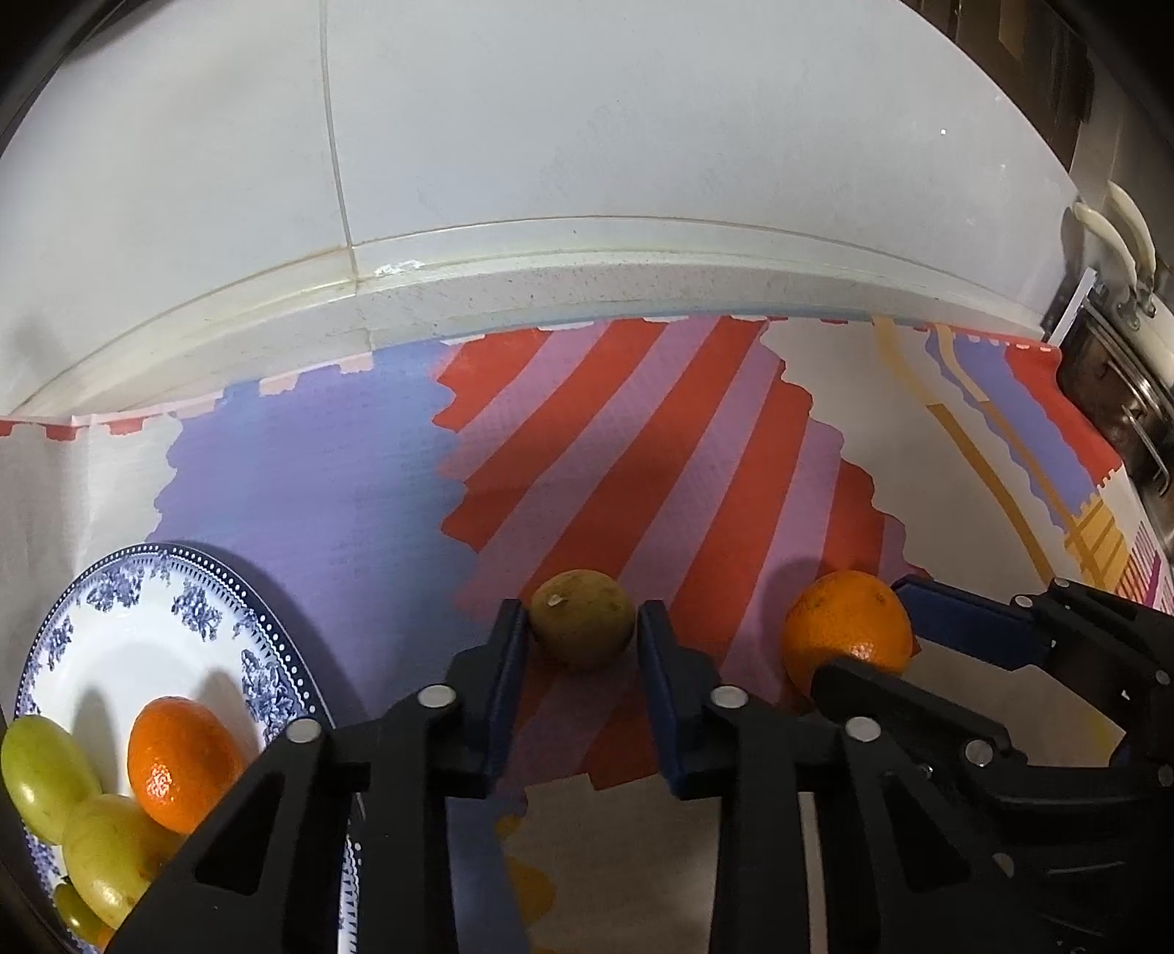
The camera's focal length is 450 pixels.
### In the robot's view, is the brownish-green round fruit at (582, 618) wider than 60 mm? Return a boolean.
False

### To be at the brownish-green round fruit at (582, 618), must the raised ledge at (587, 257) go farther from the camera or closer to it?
closer

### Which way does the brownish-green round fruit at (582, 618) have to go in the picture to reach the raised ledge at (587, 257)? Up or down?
up

